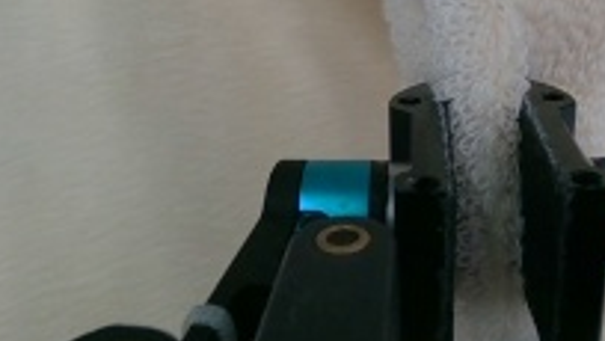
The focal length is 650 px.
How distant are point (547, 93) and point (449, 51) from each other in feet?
0.06

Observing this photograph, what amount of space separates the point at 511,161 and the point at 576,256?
27 mm

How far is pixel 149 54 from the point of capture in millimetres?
181

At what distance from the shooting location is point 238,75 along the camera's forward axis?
0.576 feet

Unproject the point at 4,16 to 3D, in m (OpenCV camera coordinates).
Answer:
(-0.083, -0.044, 0.194)

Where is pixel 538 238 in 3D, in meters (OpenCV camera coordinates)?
(0.033, 0.010, 0.088)

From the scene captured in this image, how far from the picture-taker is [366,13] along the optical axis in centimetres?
17.6

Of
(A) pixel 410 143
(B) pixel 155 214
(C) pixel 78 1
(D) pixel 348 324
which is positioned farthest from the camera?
(C) pixel 78 1

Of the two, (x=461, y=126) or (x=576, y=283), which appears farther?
(x=461, y=126)

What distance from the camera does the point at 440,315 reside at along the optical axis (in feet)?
0.28

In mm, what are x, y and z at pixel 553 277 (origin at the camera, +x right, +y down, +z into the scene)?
(33, 14, 82)

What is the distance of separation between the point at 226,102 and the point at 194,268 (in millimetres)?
44

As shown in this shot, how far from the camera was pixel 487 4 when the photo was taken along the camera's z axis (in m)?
0.11

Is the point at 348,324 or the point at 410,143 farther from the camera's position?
the point at 410,143

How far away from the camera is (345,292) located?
6.4cm

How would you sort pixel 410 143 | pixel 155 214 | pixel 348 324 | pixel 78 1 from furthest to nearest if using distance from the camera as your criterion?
pixel 78 1 → pixel 155 214 → pixel 410 143 → pixel 348 324

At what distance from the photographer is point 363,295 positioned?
64mm

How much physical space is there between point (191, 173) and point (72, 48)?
0.05 meters

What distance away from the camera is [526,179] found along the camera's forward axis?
95 mm

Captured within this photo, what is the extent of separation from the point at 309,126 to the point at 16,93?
0.08 metres

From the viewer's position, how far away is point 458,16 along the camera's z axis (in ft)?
0.37

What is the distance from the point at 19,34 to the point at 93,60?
25 millimetres

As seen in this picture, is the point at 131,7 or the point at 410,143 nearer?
the point at 410,143
